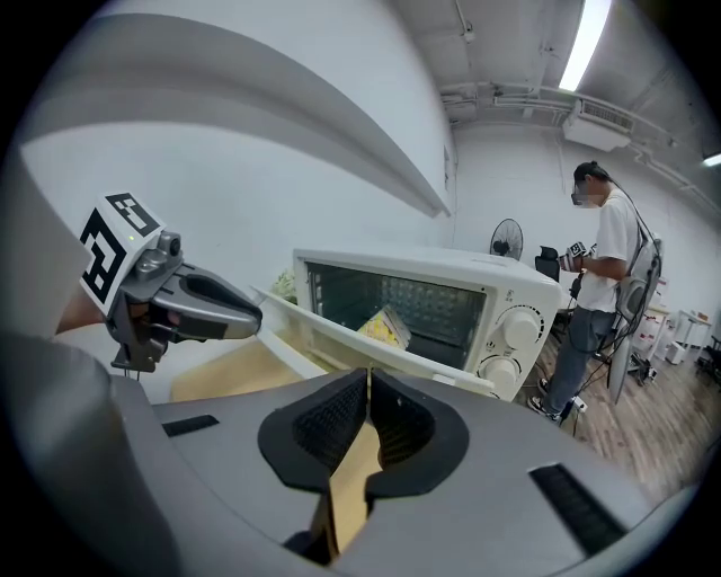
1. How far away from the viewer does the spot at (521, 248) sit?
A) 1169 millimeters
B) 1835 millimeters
B
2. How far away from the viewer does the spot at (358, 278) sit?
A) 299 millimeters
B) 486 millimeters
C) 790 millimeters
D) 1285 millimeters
B
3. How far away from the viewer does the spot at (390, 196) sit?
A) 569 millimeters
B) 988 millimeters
B
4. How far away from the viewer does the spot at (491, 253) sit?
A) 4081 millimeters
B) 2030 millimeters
B
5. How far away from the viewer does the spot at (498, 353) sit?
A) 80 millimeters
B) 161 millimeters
B
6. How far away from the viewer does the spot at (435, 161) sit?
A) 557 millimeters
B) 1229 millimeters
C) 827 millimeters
B
